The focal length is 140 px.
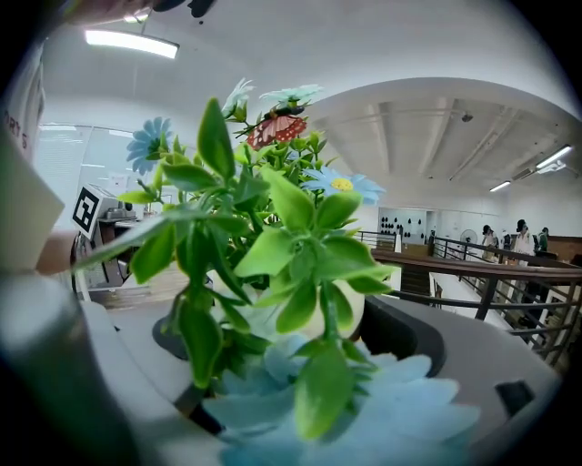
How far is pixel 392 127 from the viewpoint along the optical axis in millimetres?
2481

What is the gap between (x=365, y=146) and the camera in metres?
3.458

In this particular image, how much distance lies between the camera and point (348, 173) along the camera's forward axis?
527.2 centimetres

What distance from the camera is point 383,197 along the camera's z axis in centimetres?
480.2

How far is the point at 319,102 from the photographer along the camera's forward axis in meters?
0.881

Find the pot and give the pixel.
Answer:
(357, 314)

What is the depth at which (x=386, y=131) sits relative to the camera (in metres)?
2.673
